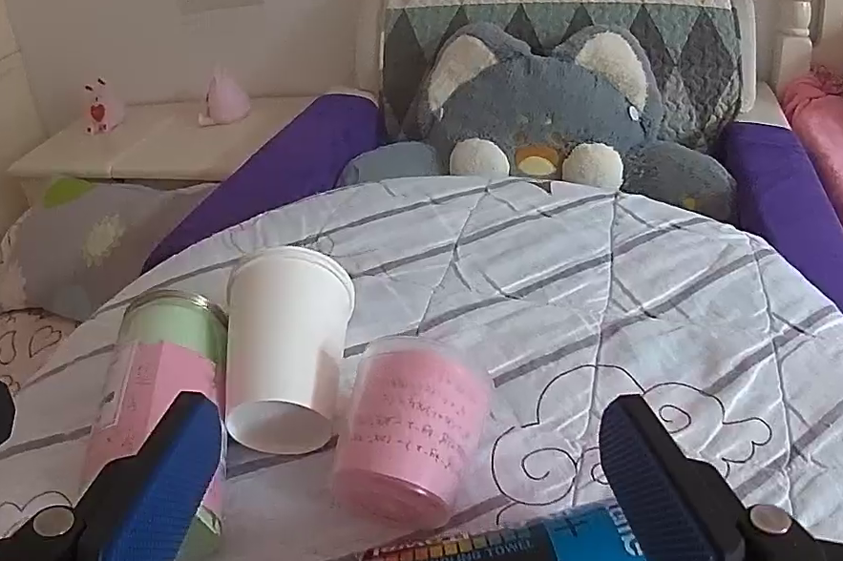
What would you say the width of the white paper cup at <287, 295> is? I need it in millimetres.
I'd say 57 mm.
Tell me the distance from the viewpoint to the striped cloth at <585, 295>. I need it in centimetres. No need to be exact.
Estimated at 36 cm.
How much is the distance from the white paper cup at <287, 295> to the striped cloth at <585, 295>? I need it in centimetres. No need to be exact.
Around 18 cm.
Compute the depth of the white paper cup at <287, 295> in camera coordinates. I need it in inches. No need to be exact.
Its depth is about 12 in.
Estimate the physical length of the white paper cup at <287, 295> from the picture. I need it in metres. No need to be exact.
Roughly 0.11 m at its longest.
